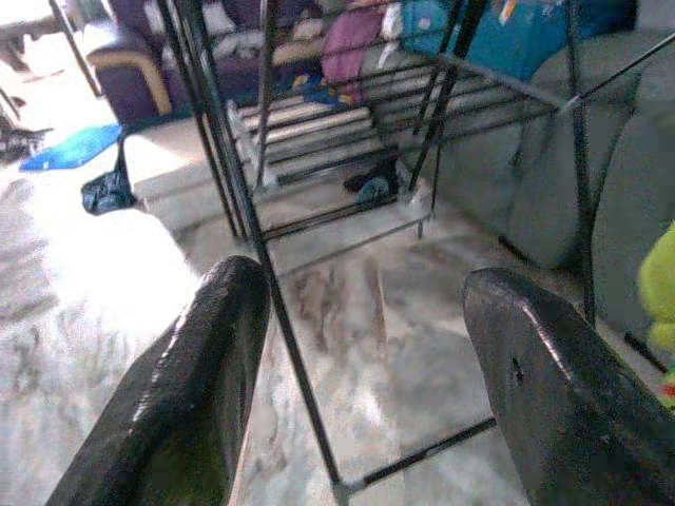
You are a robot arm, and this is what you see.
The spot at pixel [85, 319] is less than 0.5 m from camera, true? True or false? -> false
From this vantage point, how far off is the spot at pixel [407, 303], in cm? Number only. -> 103.4
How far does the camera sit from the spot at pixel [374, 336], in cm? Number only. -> 97.1
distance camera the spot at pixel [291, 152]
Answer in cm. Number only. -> 67.6
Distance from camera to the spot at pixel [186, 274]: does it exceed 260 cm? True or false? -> false
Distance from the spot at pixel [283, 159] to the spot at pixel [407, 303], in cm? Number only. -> 54.3
